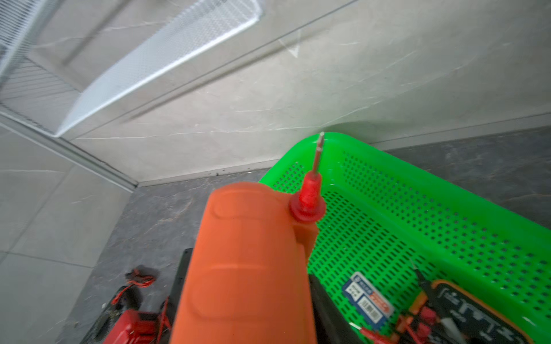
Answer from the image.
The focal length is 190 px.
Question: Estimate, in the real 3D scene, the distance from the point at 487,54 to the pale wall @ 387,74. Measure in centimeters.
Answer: 9.4 cm

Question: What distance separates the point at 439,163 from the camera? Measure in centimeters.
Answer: 29.7 cm

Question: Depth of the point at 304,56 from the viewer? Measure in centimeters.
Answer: 25.9 cm

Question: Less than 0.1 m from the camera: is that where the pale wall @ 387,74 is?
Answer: no

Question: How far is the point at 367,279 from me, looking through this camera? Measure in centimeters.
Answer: 25.9 cm

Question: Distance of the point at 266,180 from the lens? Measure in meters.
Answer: 0.316 m

